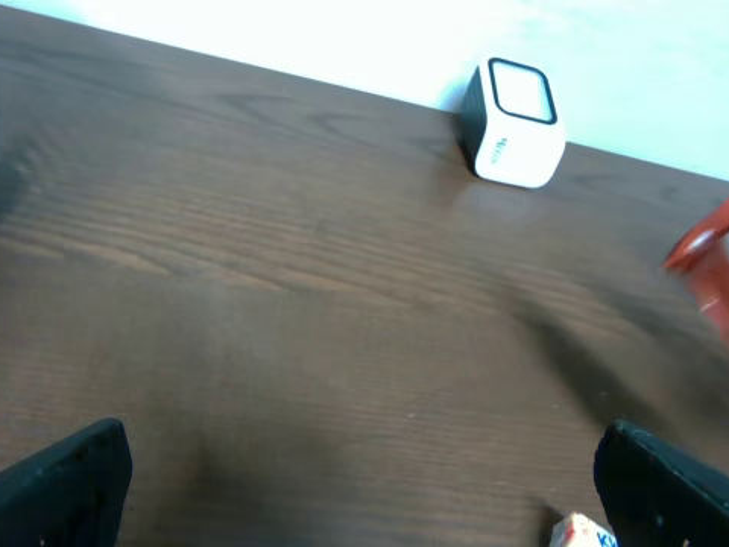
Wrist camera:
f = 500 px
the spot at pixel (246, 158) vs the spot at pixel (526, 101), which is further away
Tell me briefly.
It's the spot at pixel (526, 101).
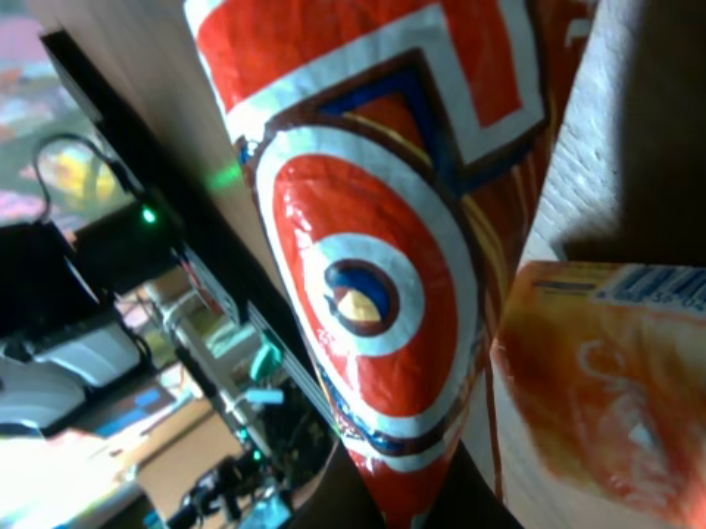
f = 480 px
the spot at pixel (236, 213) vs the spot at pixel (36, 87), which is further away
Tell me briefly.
It's the spot at pixel (36, 87).
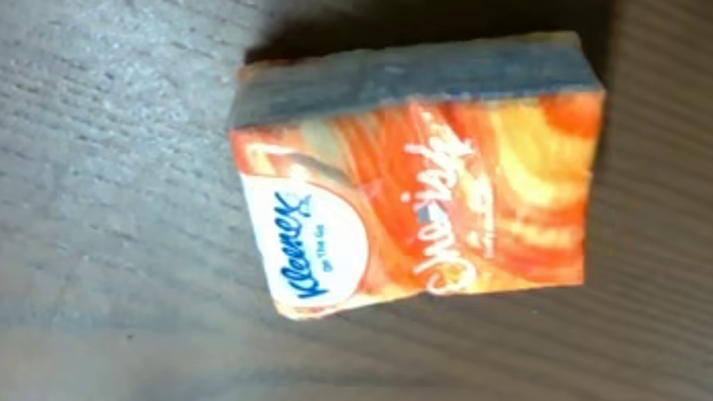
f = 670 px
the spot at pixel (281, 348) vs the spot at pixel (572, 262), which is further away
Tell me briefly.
It's the spot at pixel (281, 348).
